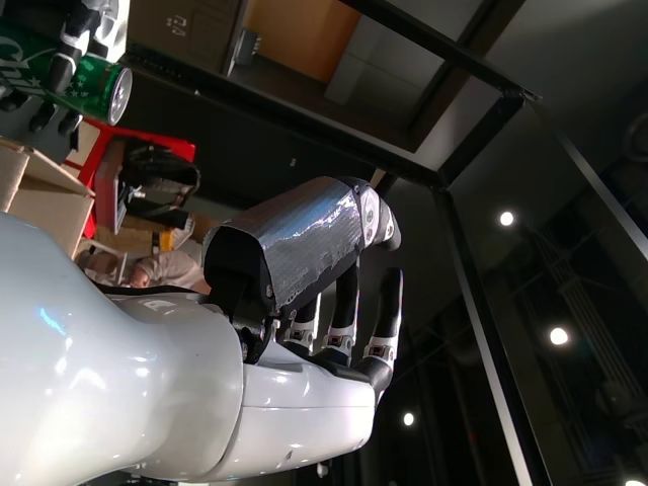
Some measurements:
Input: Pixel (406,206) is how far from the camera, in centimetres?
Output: The depth is 365 centimeters.
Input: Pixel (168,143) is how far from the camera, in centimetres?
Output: The depth is 184 centimeters.
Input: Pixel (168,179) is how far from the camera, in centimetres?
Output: The depth is 179 centimeters.
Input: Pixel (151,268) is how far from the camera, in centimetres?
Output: The depth is 220 centimeters.
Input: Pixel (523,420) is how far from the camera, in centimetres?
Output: The depth is 62 centimeters.
